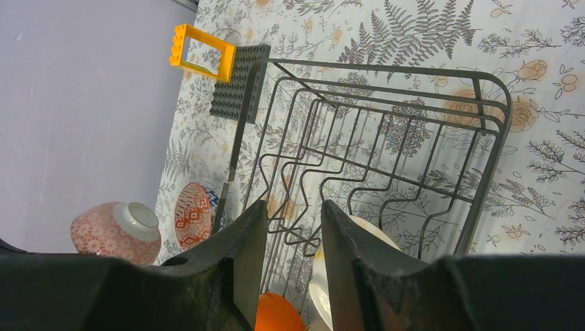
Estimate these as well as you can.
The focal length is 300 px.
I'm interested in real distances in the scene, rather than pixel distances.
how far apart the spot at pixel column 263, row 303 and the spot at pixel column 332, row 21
Roughly 38 centimeters in a straight line.
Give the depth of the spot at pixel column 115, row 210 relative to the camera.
38 centimeters or so.
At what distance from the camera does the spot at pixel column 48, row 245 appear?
63 centimeters from the camera.
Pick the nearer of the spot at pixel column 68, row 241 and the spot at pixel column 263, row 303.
It's the spot at pixel column 263, row 303.
